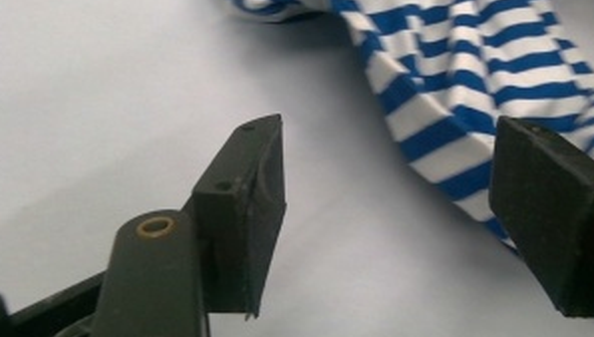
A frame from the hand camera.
The distance separating the surface at (447, 168) and the surface at (256, 250) is roughly 0.105 m.
The estimated depth of the surface at (349, 246) from the camera is 0.157 m.
In this photo, of the surface at (222, 284) and the surface at (449, 332), the more distant one is the surface at (449, 332).
Looking at the surface at (447, 168) and the surface at (240, 278), the one further back is the surface at (447, 168).
